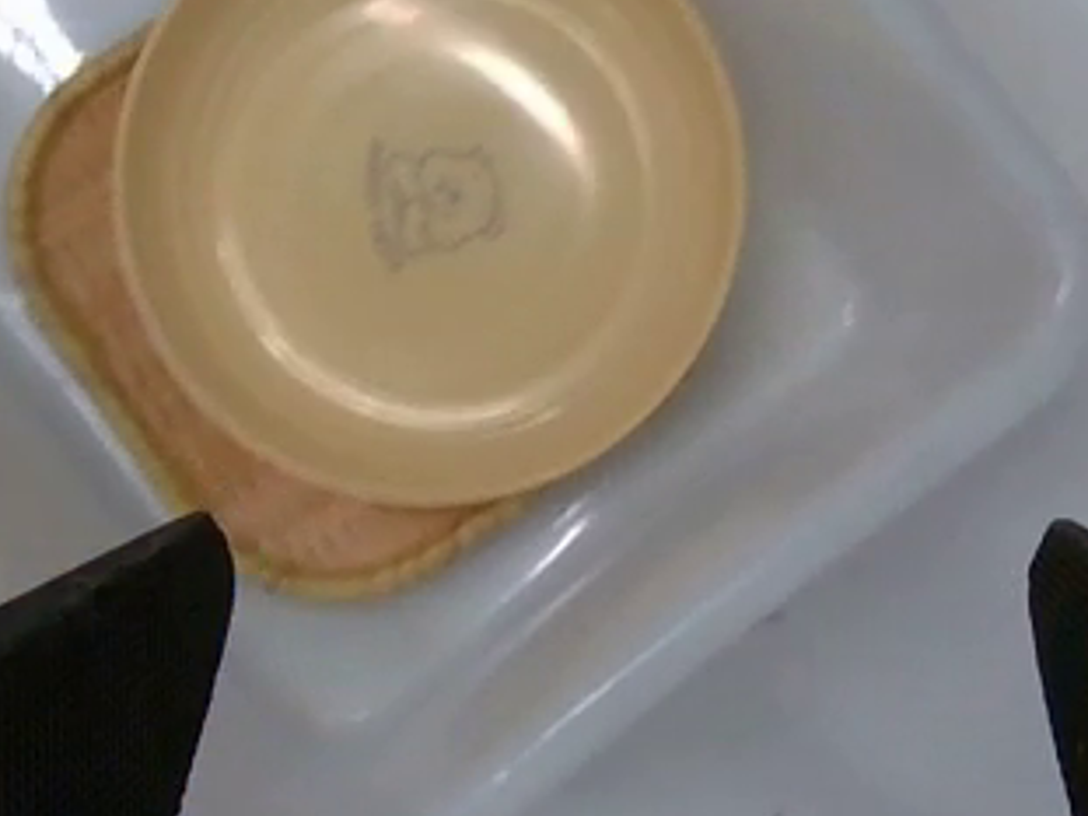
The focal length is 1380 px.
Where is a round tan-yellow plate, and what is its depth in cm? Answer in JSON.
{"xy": [428, 166], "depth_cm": 43.9}
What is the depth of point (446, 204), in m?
0.439
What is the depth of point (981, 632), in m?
0.492
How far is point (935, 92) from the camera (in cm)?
36.0
